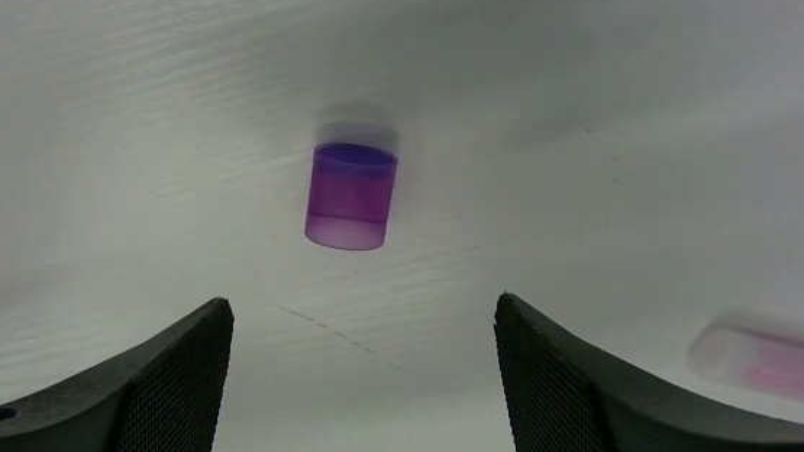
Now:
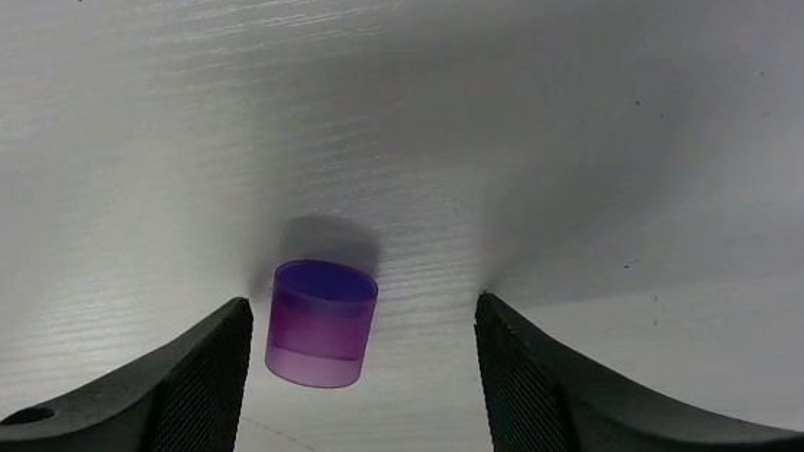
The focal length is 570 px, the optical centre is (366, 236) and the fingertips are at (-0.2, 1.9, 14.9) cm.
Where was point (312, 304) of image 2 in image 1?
[347, 169]
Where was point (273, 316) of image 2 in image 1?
[312, 186]
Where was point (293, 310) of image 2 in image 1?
[331, 176]
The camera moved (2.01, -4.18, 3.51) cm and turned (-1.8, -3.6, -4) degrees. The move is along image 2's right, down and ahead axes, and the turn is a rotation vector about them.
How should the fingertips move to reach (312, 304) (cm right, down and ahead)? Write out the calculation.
Same point in image 1: (347, 169)
Lens distortion: small
Corrected for the turn = (347, 169) rotated by (1.8, 3.6, 4) degrees = (388, 151)
Disparity in y = 151 - 304 = -153 px
Pixels from centre = 151 - 236 = -85 px
Depth = (focal length * move down - pixels from centre * move ahead) / disparity = (570 * (-4.18) - (-85) * 3.51) / (-153) = (-2382.6 - (-298.35)) / (-153) = -2084.25 / (-153) = 13.6 cm
Right of the camera = (x - centre x) * depth / focal length = (312 - 366) * 13.6 / 570 = -1.3 cm
Down from the camera = (y - centre y) * depth / focal length = (304 - 236) * 13.6 / 570 = 1.6 cm
From the fingertips = (right, down, depth) - fingertips = (-1.3, 1.6, 13.6) - (-0.2, 1.9, 14.9) = (-1.1, -0.3, -1.3) cm
Between the fingers? maybe
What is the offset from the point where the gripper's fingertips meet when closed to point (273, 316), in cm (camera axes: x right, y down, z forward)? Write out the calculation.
Same point in image 1: (312, 186)
Lens distortion: small
Corrected for the turn = (312, 186) rotated by (1.8, 3.6, 4) degrees = (352, 166)
Disparity in y = 166 - 316 = -150 px
Pixels from centre = 166 - 236 = -70 px
Depth = (focal length * move down - pixels from centre * move ahead) / disparity = (570 * (-4.18) - (-70) * 3.51) / (-150) = (-2382.6 - (-245.7)) / (-150) = -2136.9 / (-150) = 14.2 cm
Right of the camera = (x - centre x) * depth / focal length = (273 - 366) * 14.2 / 570 = -2.3 cm
Down from the camera = (y - centre y) * depth / focal length = (316 - 236) * 14.2 / 570 = 2.0 cm
From the fingertips = (right, down, depth) - fingertips = (-2.3, 2.0, 14.2) - (-0.2, 1.9, 14.9) = (-2.1, 0.1, -0.7) cm
Between the fingers? maybe
